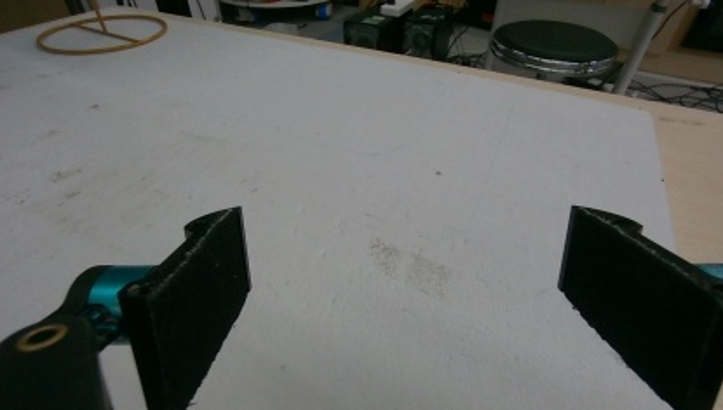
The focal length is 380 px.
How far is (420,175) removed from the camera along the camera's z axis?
0.930 feet

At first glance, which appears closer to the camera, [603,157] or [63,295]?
[63,295]

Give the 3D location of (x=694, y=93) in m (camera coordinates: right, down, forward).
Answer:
(1.576, -0.529, 1.775)

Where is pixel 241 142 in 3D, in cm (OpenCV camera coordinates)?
(-10.1, -5.3, 31.8)

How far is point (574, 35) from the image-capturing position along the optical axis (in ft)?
3.29

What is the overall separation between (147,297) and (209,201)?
8.41 inches

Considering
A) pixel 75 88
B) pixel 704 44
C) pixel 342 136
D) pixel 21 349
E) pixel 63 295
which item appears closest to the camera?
pixel 21 349

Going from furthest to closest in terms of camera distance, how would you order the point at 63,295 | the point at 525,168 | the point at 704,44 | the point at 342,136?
the point at 704,44 > the point at 342,136 > the point at 525,168 > the point at 63,295

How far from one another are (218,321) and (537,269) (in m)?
0.19

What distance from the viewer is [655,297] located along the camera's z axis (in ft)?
0.22

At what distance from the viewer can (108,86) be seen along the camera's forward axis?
402 mm

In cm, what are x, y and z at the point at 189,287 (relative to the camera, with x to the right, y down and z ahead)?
(-3.2, 1.5, 6.9)

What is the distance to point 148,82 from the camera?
0.41 meters

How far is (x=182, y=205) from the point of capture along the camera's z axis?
0.26m

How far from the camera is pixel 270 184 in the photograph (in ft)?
0.90

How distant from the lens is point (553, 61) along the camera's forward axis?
0.91 m

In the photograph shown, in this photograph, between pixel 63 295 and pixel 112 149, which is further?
pixel 112 149

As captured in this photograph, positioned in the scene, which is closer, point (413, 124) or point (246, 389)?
point (246, 389)

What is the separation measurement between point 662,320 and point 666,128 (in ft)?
1.21

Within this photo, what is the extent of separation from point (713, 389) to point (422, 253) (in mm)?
165

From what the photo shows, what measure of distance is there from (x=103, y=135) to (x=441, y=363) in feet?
1.08

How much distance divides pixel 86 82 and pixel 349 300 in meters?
0.40

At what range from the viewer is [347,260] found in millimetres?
222
